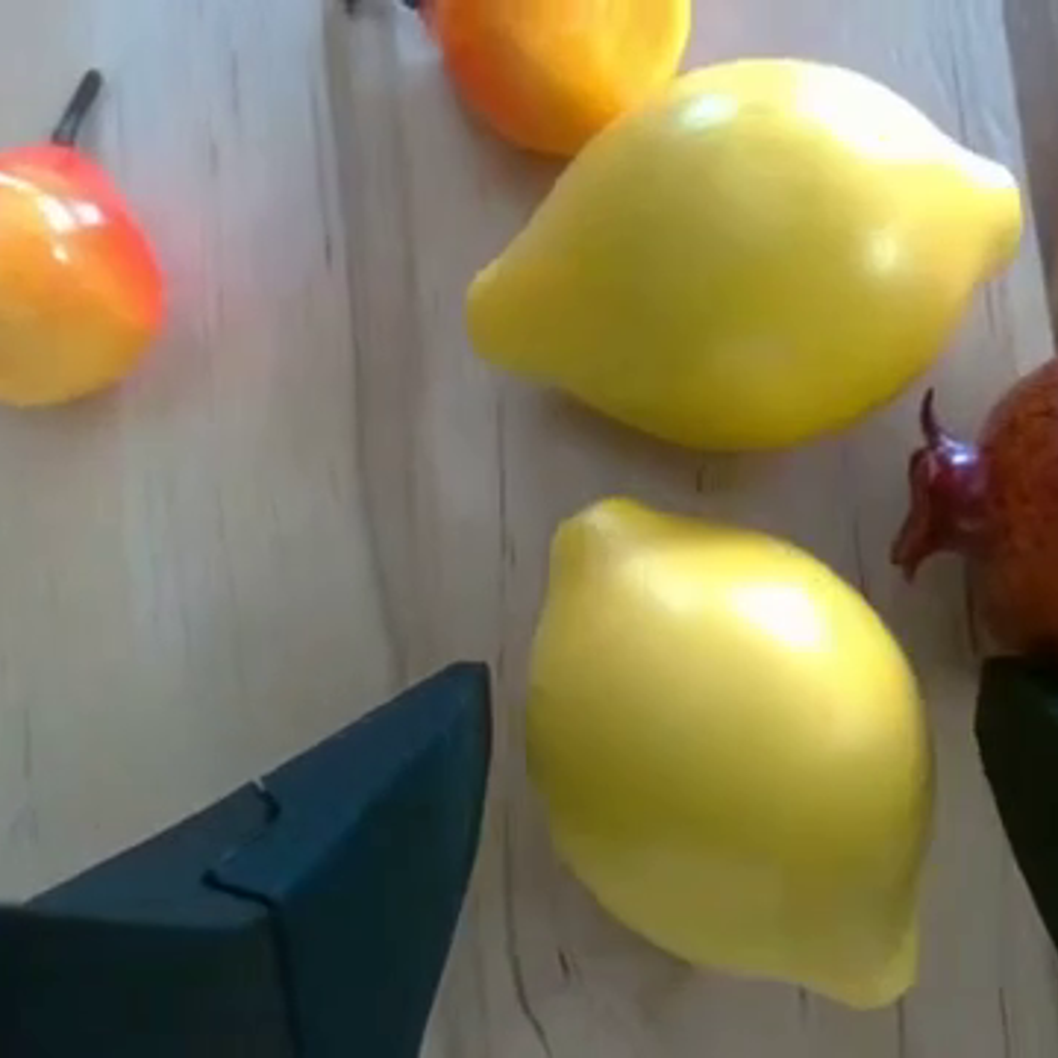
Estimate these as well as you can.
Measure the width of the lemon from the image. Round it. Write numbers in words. Four centimetres.
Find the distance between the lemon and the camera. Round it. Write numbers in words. Nine centimetres.
